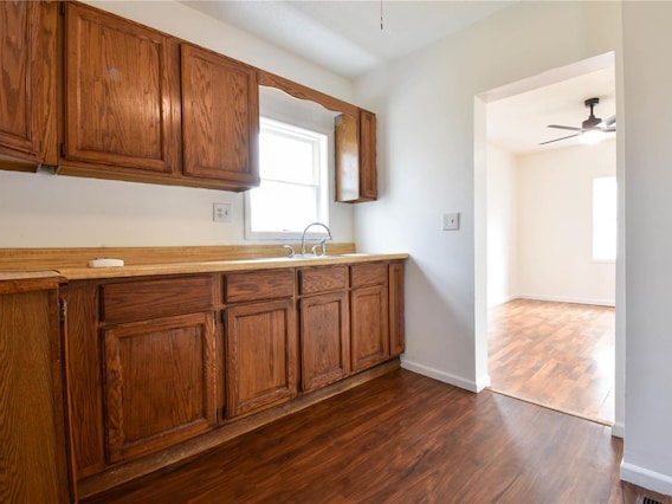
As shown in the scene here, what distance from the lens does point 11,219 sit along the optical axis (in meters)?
1.63

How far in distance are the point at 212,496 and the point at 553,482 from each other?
56.1 inches

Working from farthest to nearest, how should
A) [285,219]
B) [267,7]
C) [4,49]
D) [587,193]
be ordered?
[587,193]
[285,219]
[267,7]
[4,49]

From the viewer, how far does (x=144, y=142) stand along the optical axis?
5.74 feet

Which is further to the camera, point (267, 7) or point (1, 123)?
point (267, 7)

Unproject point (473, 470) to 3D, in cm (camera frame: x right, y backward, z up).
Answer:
(62, -147, -97)

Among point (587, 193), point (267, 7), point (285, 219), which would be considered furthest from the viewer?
point (587, 193)

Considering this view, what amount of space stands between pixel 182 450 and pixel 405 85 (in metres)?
2.82

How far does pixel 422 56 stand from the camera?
2536 millimetres

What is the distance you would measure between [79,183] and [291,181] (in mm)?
1397

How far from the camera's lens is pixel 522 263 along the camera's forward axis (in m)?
5.87

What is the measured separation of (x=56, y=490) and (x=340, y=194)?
2.40 meters

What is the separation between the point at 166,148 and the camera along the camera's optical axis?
71.3 inches

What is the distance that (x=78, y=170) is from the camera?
170 centimetres

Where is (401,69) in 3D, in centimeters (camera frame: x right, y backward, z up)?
(54, -269, 148)

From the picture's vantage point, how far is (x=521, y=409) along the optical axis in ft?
6.53

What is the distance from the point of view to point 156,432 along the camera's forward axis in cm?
154

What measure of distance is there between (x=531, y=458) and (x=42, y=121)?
265cm

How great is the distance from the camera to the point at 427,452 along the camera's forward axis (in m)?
1.61

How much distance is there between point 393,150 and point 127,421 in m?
2.46

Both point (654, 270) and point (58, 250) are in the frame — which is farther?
point (58, 250)

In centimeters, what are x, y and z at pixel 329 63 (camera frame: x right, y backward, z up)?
(-5, -280, 157)

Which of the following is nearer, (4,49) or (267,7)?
(4,49)
